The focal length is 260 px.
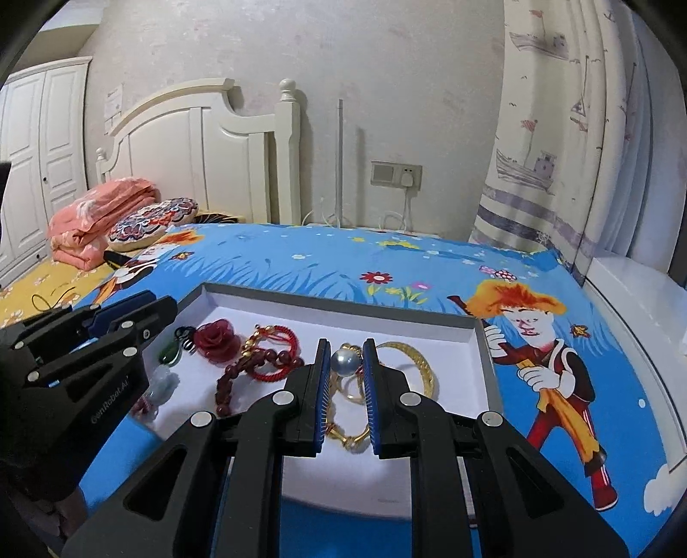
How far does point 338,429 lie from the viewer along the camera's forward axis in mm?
159

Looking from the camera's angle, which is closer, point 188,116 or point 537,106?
point 537,106

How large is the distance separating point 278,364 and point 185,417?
92mm

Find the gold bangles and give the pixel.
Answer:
[412,365]

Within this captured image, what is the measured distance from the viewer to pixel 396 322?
0.238 m

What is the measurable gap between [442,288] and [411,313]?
0.116 m

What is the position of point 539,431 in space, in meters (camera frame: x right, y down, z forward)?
(0.154, 0.117, 0.144)

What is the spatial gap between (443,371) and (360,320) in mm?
89

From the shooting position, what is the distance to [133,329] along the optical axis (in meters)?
0.099

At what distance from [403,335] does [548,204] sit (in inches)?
21.38

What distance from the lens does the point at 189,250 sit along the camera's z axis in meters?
0.409

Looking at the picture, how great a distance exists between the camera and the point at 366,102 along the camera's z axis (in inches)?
29.45

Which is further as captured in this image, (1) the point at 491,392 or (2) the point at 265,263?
(2) the point at 265,263

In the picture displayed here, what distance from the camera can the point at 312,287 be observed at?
32.5 cm

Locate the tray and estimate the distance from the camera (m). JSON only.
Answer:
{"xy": [484, 357], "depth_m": 0.189}

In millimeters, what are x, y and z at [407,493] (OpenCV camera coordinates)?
(38, 128, 121)

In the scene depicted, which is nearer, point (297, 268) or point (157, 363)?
point (157, 363)

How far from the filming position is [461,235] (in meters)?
0.902

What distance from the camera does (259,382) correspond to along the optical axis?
7.69 inches
